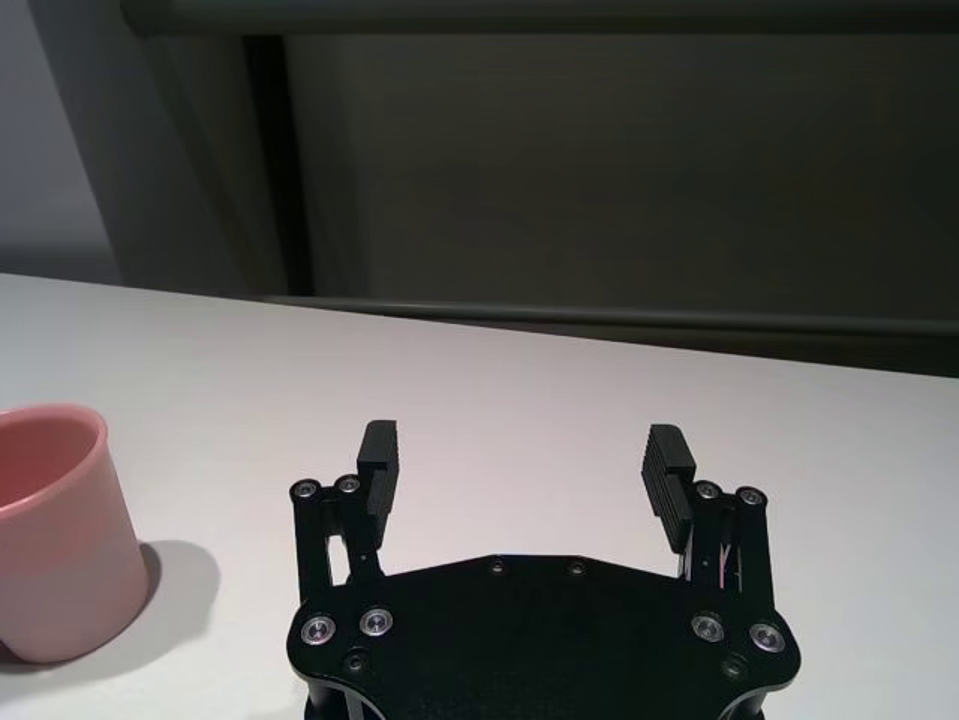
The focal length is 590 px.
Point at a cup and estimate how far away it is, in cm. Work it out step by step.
Position in the image: (75, 581)
Opposite edges: (74, 405), (74, 656)
Span in the image = 656 − 405 = 251 px
Actual span ≈ 10.0 cm
Distance = focal length × actual span / span in the image = 590 × 10.0 / 251 = 23.5 cm
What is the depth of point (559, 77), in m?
0.803
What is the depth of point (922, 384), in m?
0.402
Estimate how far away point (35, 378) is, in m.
0.417
